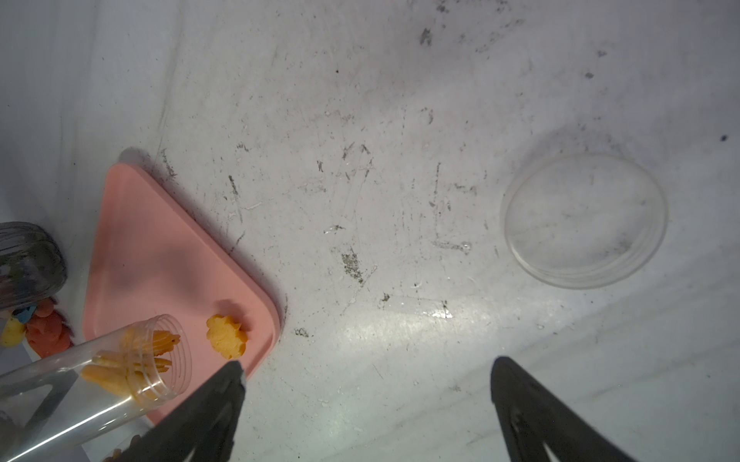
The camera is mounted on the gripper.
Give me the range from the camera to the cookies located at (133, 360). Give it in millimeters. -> 205
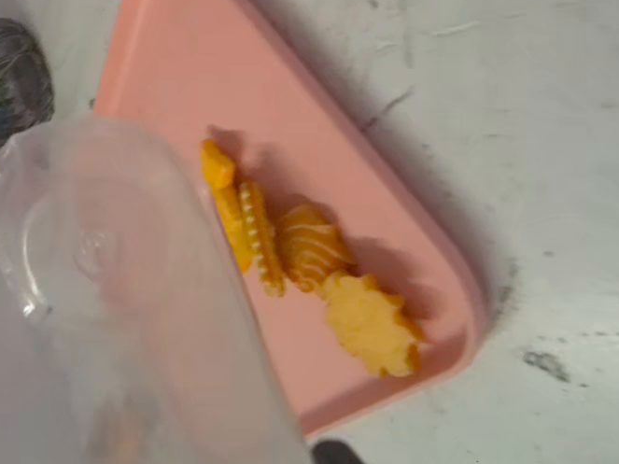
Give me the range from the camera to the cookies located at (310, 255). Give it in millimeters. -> 295
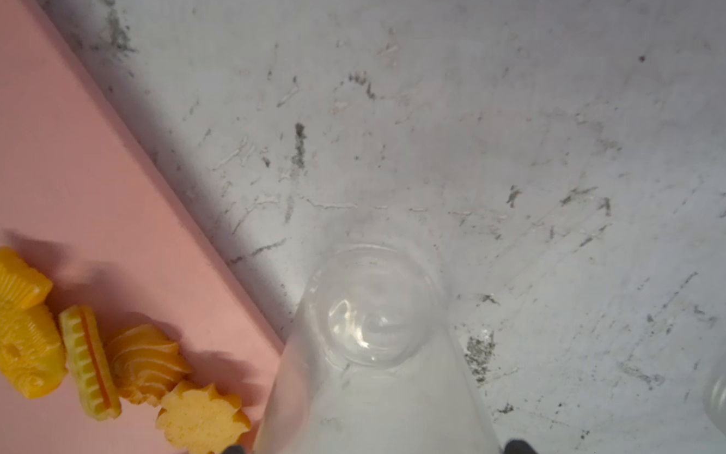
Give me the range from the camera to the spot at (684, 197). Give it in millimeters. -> 135
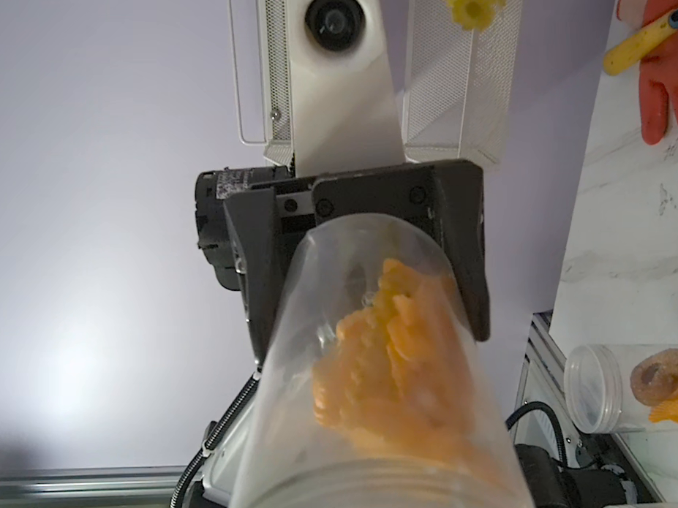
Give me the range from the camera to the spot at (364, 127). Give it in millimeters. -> 210
